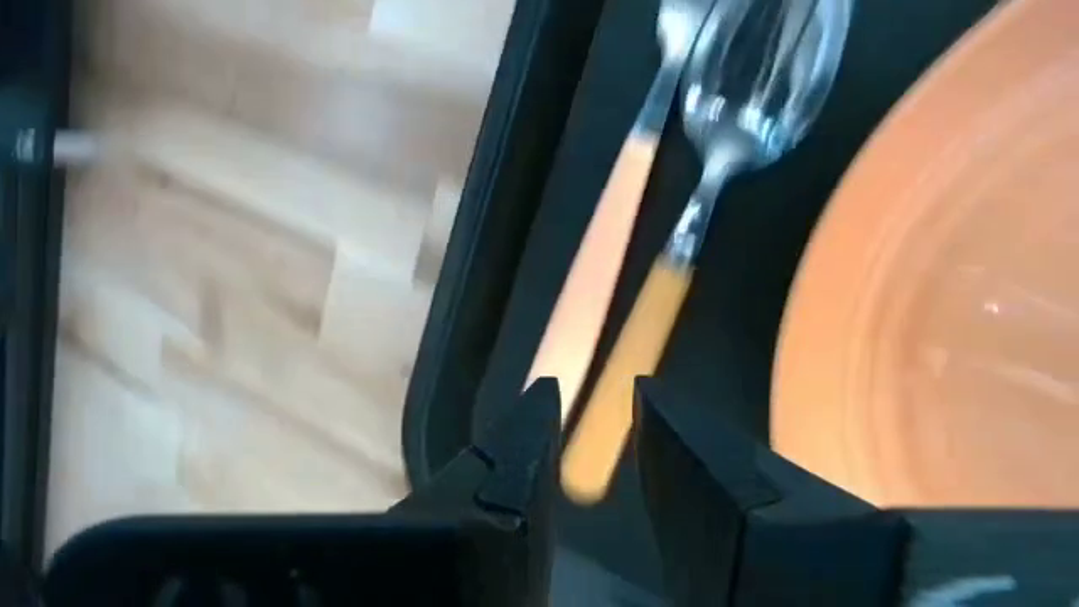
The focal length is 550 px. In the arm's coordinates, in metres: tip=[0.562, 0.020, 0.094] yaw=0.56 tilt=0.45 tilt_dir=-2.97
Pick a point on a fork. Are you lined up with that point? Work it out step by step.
Fork: pixel (599, 253)
Going straight down, the gripper lands at: (686, 312)
Offset right in the picture ≈ -0.028 m
Offset up in the picture ≈ 0.020 m
Picture right, in the arm's axes = (cos(yaw), sin(yaw)) = (cos(0.56), sin(0.56)) = (0.847, 0.531)
Picture up, in the arm's axes = (-sin(yaw), cos(yaw)) = (-0.531, 0.847)
Move = offset right × picture right + offset up × picture up = -0.028 × (0.847, 0.531) + 0.020 × (-0.531, 0.847) = (-0.034, 0.002) m
Target = tip + move = (0.562, 0.020) + (-0.034, 0.002) = (0.528, 0.022) m
Distance to move = √((-0.034)² + 0.002²) = 0.034 m
Lined up (within 0.02 m)? 0.034 ≥ 0.02, so no
